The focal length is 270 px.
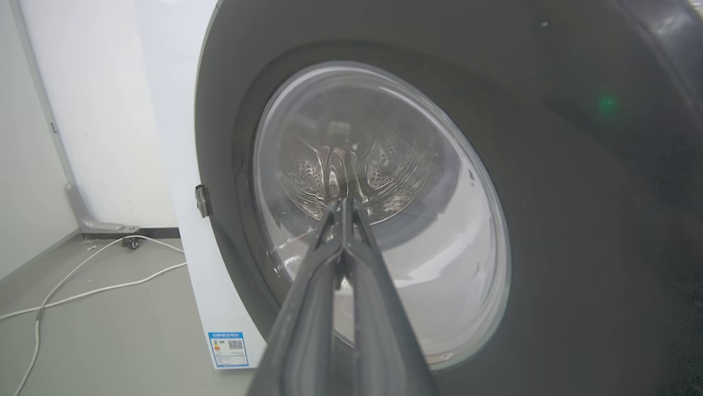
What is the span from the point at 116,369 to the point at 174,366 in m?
0.138

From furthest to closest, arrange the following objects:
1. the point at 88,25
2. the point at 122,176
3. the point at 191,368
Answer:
the point at 122,176
the point at 88,25
the point at 191,368

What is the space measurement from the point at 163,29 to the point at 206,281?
1.328 feet

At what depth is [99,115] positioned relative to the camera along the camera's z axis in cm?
87.5

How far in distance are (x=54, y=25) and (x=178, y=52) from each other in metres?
0.849

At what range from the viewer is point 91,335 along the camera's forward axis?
0.682 metres

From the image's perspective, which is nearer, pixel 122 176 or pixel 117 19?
pixel 117 19

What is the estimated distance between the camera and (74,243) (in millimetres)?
1022

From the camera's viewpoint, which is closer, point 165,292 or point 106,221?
point 165,292

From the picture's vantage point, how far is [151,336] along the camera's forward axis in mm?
689

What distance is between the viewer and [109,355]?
0.633m

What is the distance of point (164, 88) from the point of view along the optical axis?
14.12 inches

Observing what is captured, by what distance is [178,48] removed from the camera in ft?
1.130

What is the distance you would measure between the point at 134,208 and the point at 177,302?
0.476 metres

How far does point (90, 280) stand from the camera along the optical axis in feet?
2.845

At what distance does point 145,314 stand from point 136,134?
0.592 m

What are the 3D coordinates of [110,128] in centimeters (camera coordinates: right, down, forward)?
(-82.0, -21.1, 89.5)

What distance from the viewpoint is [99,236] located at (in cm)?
105.0

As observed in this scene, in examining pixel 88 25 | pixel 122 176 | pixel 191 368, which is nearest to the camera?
pixel 191 368

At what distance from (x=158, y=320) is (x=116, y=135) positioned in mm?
643

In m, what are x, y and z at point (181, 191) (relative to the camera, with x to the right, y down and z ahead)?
(-0.262, 0.002, 0.417)

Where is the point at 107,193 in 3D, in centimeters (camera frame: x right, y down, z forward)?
(-91.9, 1.1, 99.5)
